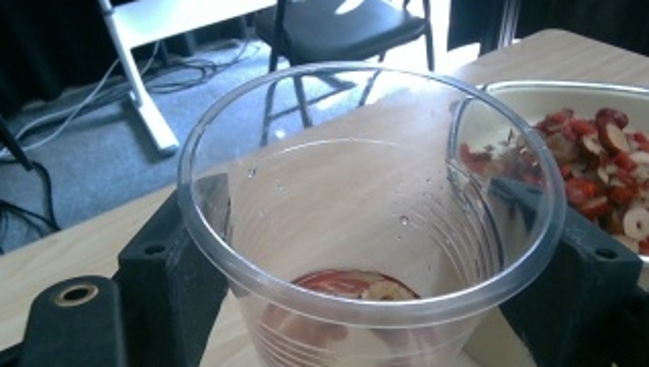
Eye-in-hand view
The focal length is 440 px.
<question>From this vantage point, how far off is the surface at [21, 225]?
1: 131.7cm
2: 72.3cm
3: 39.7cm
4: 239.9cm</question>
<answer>1</answer>
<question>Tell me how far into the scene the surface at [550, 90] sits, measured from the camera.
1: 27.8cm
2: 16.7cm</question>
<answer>1</answer>
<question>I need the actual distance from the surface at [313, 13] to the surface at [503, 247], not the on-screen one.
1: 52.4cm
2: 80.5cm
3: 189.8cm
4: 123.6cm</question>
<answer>4</answer>
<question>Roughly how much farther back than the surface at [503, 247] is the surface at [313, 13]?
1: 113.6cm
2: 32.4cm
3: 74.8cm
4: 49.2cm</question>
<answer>1</answer>
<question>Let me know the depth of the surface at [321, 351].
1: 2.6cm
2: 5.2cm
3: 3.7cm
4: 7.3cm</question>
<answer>4</answer>
